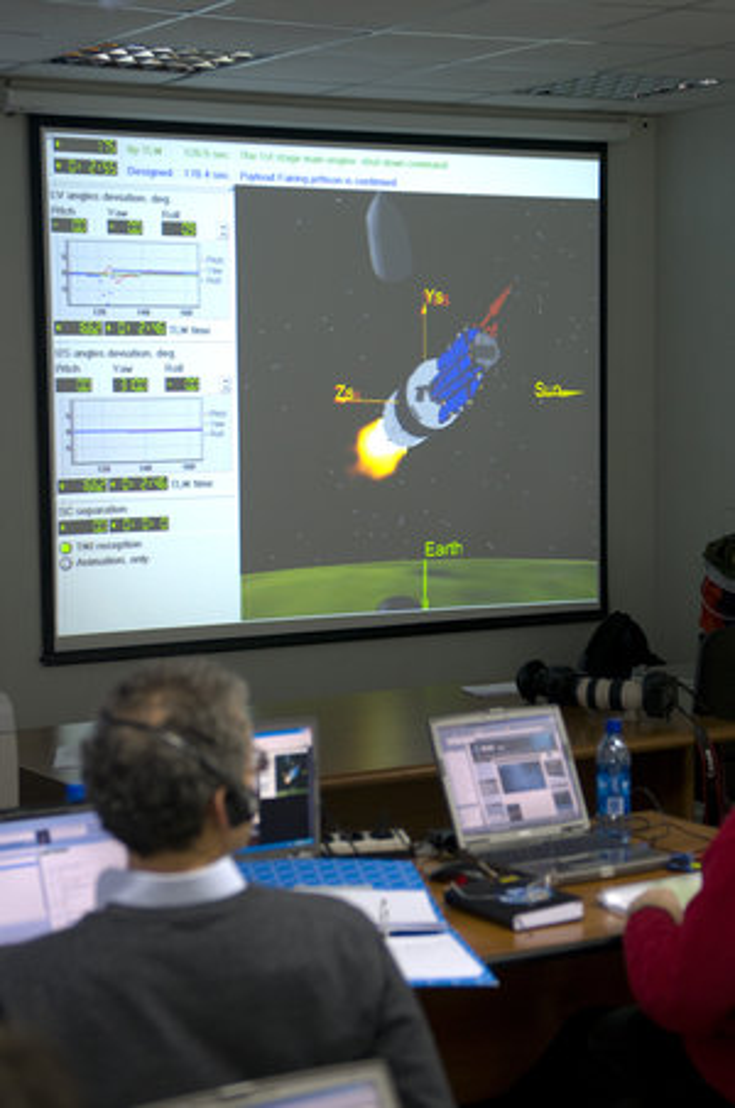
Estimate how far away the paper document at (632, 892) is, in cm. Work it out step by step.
Endpoints: (599, 903), (701, 885)
Actual size ≈ 19.7 cm
Size in pixels = √((701 − 599)² + (903 − 885)²) = 104 px
Focal length ≈ 1610 px
Distance from the camera = focal length × actual size ÷ size in pixels = 1610 × 19.7 ÷ 104 = 305.0 cm
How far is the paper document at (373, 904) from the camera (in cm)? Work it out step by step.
Endpoints: (299, 889), (429, 893)
Actual size ≈ 23.3 cm
Size in pixels = √((429 − 299)² + (893 − 889)²) = 130 px
Distance from the camera = focal length × actual size ÷ size in pixels = 1610 × 23.3 ÷ 130 = 288.6 cm
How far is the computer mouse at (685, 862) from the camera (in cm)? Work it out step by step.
Endpoints: (666, 863), (700, 863)
Actual size ≈ 7.0 cm
Size in pixels = 700 − 666 = 34 px
Distance from the camera = focal length × actual size ÷ size in pixels = 1610 × 7.0 ÷ 34 = 331.5 cm
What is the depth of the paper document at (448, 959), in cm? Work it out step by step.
Endpoints: (387, 937), (497, 984)
Actual size ≈ 20.0 cm
Size in pixels = √((497 − 387)² + (984 − 937)²) = 120 px
Distance from the camera = focal length × actual size ÷ size in pixels = 1610 × 20.0 ÷ 120 = 268.3 cm
